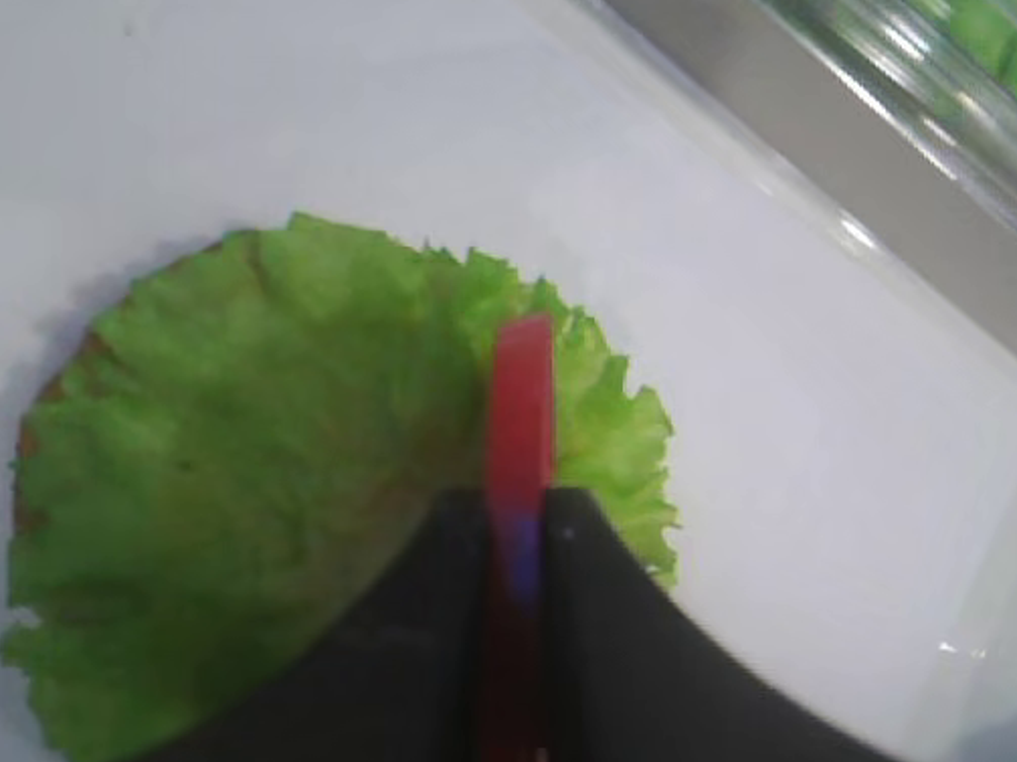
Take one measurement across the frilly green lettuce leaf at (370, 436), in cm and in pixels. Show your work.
Actual size ≈ 10.9 cm
Edges: (8, 550), (625, 356)
Apparent size = √((625 - 8)² + (550 - 356)²) = 647 px
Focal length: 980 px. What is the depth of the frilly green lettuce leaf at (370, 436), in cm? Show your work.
Depth = focal length · actual size / apparent size = 980 · 10.9 / 647 = 16.5 cm
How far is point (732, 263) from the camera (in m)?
0.22
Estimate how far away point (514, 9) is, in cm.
21.0
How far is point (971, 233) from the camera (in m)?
0.22
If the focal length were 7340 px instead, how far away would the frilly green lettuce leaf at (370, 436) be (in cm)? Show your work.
Depth = focal length · actual size / apparent size = 7340 · 10.9 / 647 = 123.7 cm
